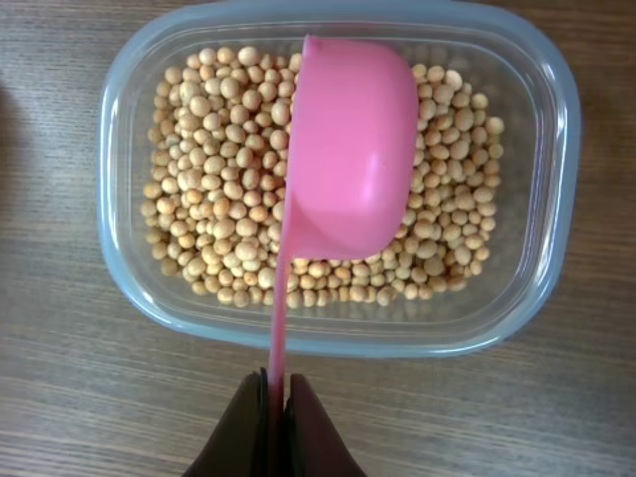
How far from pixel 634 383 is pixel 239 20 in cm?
24.6

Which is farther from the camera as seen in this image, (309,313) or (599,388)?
(599,388)

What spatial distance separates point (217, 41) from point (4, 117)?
15.3 centimetres

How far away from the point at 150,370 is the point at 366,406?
0.394 ft

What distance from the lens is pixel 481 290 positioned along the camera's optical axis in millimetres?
164

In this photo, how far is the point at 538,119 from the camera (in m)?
0.15

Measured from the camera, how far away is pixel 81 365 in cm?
23.3

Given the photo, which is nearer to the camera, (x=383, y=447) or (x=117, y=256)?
(x=117, y=256)

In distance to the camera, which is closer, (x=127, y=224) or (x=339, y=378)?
(x=127, y=224)

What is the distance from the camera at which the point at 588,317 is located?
0.22m

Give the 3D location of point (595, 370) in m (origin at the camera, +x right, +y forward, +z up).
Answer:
(0.137, 0.225, -0.065)

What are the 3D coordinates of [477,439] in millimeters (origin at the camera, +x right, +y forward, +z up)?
(82, 231, -105)

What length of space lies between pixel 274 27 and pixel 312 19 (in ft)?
0.04

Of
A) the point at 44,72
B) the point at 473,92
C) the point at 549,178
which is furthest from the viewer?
the point at 44,72

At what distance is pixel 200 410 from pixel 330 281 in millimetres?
124

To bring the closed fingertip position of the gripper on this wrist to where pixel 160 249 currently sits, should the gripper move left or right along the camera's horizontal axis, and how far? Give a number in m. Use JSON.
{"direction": "left", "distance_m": 0.051}

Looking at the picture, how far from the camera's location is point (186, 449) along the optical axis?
0.779ft

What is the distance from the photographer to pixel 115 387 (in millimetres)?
234

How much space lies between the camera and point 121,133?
14.8 centimetres

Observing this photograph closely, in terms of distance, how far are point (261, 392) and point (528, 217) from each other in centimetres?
11.6

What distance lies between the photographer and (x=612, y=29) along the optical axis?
0.676 feet

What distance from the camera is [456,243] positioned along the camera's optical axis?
17.8 cm

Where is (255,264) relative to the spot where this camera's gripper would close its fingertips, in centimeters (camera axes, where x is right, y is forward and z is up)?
(-1.4, 6.6, 2.5)

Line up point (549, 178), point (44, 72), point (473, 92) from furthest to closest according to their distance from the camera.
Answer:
1. point (44, 72)
2. point (473, 92)
3. point (549, 178)

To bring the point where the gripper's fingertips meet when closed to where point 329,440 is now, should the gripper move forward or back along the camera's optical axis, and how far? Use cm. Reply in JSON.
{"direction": "back", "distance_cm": 2.9}

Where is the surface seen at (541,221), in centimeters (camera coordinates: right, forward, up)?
(7.3, 14.8, 0.5)

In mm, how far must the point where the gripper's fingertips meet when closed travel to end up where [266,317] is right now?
65
